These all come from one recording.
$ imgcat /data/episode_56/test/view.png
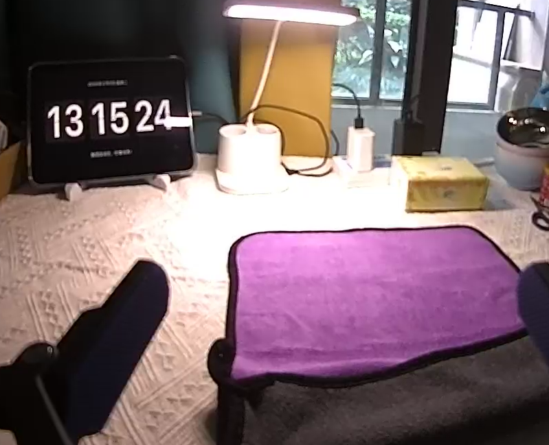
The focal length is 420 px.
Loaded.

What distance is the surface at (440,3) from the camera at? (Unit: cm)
65.0 cm
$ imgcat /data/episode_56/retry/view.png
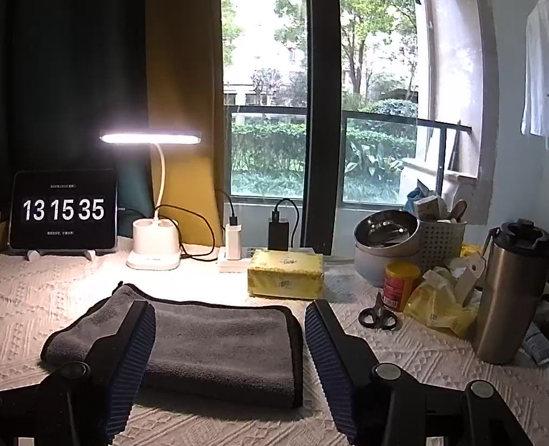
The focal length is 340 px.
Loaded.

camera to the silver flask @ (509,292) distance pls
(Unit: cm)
32.0 cm
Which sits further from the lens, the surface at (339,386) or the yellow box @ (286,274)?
The yellow box @ (286,274)
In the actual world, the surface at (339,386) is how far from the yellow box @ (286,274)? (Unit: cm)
43.7 cm
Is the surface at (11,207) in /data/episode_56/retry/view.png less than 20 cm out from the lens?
No
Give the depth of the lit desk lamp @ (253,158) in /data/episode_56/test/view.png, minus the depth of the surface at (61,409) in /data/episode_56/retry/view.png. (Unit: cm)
55.2 cm
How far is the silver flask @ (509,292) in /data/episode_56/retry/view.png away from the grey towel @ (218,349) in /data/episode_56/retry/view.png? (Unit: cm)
35.5 cm
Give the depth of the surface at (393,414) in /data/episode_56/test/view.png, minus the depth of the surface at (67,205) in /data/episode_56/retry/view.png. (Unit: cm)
-37.5 cm
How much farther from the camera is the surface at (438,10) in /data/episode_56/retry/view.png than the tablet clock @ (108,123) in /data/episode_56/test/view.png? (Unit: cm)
160.2 cm
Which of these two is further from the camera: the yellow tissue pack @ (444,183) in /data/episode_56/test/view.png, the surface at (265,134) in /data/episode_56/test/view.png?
The surface at (265,134) in /data/episode_56/test/view.png
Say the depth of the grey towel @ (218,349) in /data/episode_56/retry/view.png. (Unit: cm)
37.5 cm
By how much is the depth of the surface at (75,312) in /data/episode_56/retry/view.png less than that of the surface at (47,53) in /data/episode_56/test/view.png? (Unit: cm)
14.8 cm
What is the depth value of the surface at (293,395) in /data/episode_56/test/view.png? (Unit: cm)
25.3 cm
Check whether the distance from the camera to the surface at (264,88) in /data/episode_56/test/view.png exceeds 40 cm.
Yes
